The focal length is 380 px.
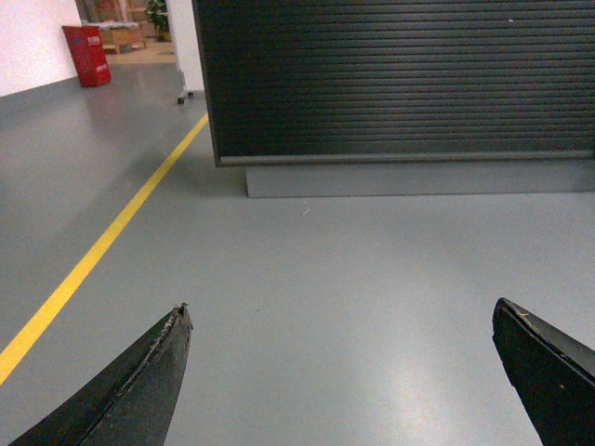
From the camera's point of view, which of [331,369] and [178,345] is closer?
[178,345]

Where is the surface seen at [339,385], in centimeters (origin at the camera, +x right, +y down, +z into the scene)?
(6.7, 30.7, 74.2)

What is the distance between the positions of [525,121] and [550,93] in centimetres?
10.8

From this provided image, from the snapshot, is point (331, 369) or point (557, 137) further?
point (557, 137)

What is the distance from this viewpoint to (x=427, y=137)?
4.249 ft

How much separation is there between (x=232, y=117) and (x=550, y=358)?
1.294 m

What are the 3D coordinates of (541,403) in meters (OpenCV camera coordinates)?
(0.052, 0.038, 0.082)

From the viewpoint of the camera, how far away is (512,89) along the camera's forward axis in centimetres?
122.1

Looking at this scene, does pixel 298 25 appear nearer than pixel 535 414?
No

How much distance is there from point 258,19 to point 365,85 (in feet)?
1.265

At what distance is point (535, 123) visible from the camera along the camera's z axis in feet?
4.177

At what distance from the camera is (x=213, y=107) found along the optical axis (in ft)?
4.143

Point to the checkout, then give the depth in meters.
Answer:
(401, 78), 1.199 meters

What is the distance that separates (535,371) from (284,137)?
1.267 m

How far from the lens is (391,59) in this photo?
3.838 ft

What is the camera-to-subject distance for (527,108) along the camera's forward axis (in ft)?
4.103

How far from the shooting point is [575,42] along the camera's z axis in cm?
114.1

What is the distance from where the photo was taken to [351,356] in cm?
79.7
